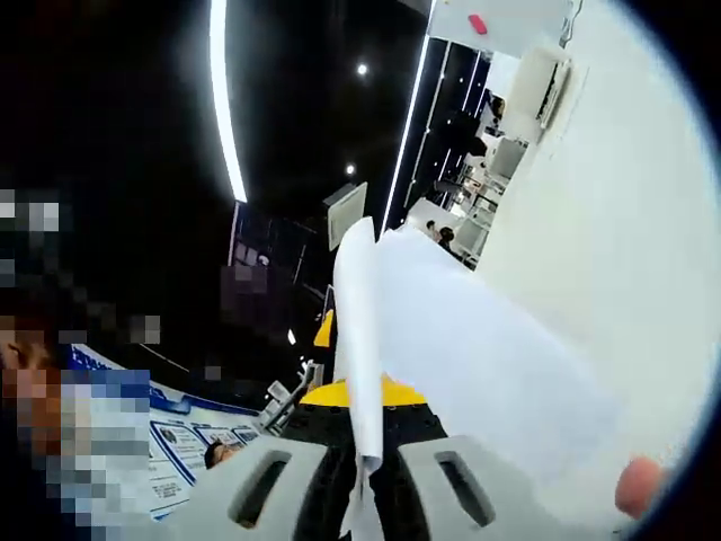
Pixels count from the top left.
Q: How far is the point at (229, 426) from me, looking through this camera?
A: 2.50 m.
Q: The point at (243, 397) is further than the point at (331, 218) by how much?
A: 0.70 m.
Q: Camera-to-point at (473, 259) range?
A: 2.99 m.
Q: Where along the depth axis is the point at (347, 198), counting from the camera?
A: 3.43 m.
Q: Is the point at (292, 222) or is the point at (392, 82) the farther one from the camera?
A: The point at (392, 82).
